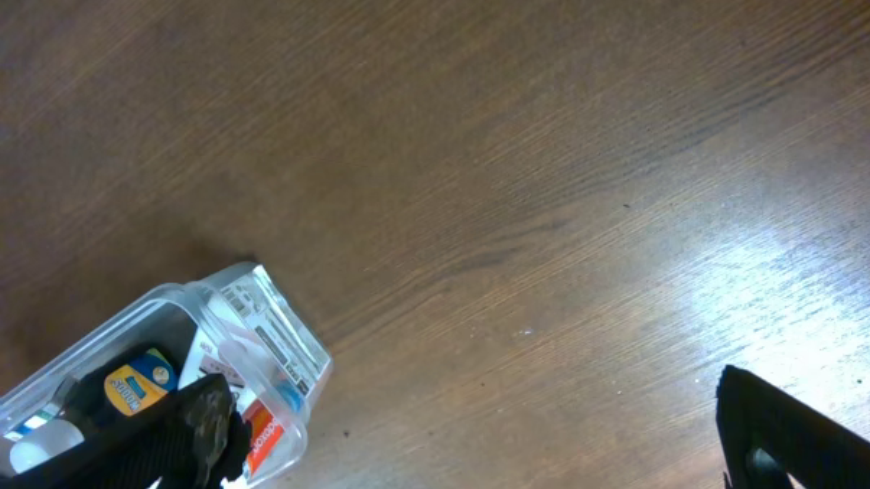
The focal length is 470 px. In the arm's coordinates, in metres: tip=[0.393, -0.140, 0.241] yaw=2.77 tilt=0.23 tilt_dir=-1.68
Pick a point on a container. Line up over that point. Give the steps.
Container: at (233, 305)
Spot straight below the gripper: (480, 207)
Offset right in the picture ~ -0.158 m
Offset up in the picture ~ -0.055 m
Picture right, in the arm's axes = (cos(yaw), sin(yaw)) = (cos(2.77), sin(2.77)) = (-0.932, 0.363)
Picture up, in the arm's axes = (-sin(yaw), cos(yaw)) = (-0.363, -0.932)
Move = offset right * picture right + offset up * picture up = -0.158 * (-0.932, 0.363) + (-0.055) * (-0.363, -0.932) = (0.167, -0.006) m
Goal = tip + move = (0.393, -0.140) + (0.167, -0.006) = (0.560, -0.146) m
Distance to move = sqrt(0.167**2 + (-0.006)**2) = 0.167 m
Already lined up (within 0.02 m)? 0.167 >= 0.02, so no
